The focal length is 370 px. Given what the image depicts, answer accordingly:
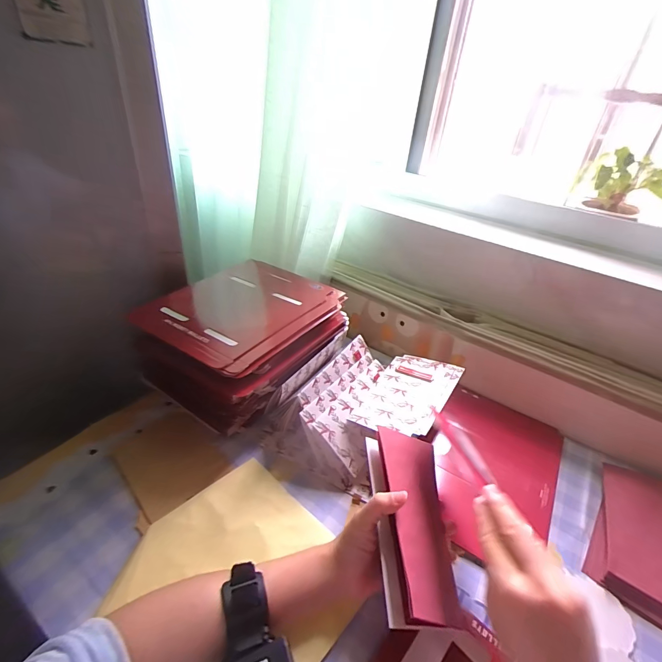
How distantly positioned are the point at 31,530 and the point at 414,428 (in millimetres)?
444

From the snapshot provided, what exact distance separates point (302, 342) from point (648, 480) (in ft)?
1.664

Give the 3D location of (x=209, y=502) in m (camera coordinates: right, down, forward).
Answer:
(-0.142, 0.200, 0.427)

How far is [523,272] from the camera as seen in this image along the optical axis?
2.892 feet

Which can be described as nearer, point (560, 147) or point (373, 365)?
point (373, 365)

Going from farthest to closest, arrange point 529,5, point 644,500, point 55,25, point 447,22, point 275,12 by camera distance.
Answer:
point 529,5
point 447,22
point 275,12
point 644,500
point 55,25

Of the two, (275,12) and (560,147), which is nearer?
(275,12)

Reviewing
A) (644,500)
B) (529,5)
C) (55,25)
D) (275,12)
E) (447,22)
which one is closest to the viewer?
(55,25)

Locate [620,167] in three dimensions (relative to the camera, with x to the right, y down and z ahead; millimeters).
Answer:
(549, -310, 693)

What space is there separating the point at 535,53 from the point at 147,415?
1074 millimetres

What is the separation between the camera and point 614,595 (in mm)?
386

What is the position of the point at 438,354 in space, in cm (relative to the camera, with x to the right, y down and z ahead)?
(19.3, 4.2, 65.6)

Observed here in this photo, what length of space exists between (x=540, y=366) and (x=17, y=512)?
2.318 feet

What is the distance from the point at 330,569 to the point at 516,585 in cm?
16.6

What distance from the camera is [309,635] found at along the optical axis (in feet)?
1.074

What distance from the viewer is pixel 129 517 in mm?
415

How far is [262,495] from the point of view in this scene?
451 millimetres

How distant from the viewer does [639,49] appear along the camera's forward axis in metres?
0.747

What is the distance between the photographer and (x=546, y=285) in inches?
34.93

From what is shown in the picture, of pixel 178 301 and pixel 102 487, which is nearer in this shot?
pixel 102 487

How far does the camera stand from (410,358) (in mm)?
608

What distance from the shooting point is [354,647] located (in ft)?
1.110

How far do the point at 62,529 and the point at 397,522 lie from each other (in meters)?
0.360
